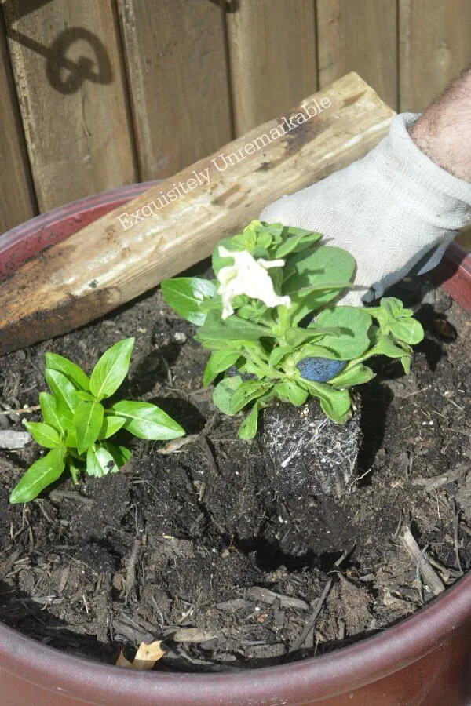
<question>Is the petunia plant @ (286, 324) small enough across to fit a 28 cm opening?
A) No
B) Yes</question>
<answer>B</answer>
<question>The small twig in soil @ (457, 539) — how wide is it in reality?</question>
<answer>0.4 cm</answer>
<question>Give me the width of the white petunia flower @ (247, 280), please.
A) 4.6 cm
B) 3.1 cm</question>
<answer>A</answer>
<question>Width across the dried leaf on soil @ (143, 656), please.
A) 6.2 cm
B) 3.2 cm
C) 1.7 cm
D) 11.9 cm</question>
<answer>C</answer>
